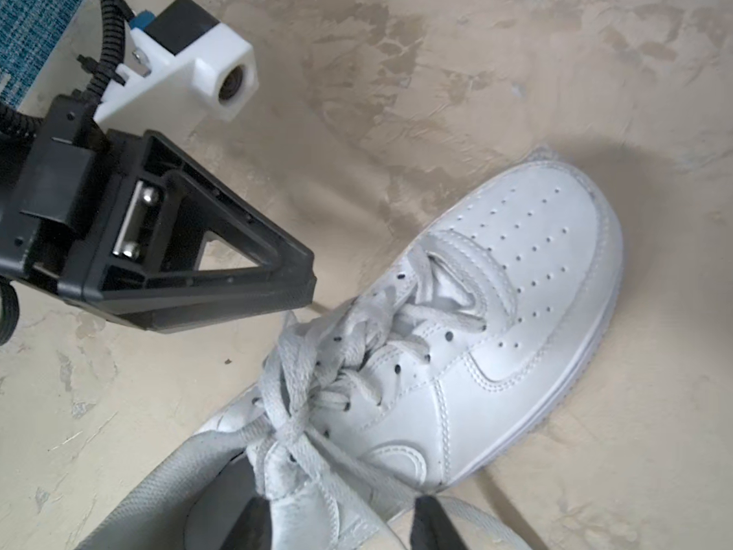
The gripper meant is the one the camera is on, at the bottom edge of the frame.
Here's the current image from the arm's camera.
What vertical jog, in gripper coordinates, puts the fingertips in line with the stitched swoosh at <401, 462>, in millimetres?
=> down: 61 millimetres
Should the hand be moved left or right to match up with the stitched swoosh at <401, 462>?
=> right
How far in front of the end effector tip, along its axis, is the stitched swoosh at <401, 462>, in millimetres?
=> roughly 70 millimetres
